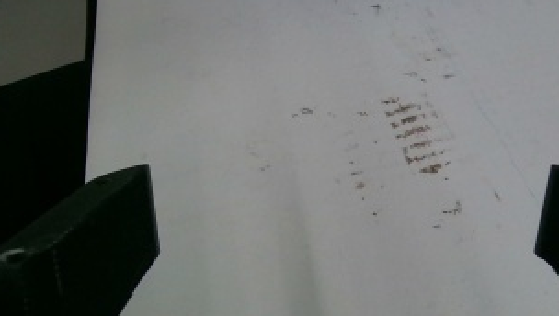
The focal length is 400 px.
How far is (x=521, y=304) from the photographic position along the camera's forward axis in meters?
0.229

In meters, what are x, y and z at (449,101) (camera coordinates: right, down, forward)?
(0.137, -0.045, 0.312)

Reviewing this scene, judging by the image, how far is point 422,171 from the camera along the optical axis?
28.0 centimetres

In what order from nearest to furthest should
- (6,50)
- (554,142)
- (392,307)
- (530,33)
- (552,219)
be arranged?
1. (552,219)
2. (392,307)
3. (554,142)
4. (530,33)
5. (6,50)

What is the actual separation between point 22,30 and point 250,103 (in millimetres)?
1333

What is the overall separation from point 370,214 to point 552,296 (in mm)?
120

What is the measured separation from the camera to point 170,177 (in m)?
0.286

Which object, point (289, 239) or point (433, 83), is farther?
point (433, 83)

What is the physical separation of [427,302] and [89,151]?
25.2 cm

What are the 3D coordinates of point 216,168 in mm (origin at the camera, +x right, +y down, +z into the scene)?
(-44, 7, 288)

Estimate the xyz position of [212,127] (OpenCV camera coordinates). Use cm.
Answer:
(-5.0, -2.3, 30.7)

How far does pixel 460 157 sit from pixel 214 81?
20.1cm

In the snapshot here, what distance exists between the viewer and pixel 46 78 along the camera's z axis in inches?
19.63

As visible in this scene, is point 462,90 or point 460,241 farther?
point 462,90

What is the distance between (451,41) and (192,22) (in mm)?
236

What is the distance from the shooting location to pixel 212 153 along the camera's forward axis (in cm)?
29.5

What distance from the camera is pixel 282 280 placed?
24.4 centimetres

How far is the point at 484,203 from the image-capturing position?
0.264 metres

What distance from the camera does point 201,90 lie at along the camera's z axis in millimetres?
327

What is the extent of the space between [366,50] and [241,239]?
19.8cm

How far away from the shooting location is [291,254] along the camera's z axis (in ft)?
0.829

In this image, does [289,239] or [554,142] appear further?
[554,142]

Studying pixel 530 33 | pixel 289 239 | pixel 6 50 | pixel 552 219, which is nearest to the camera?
pixel 552 219
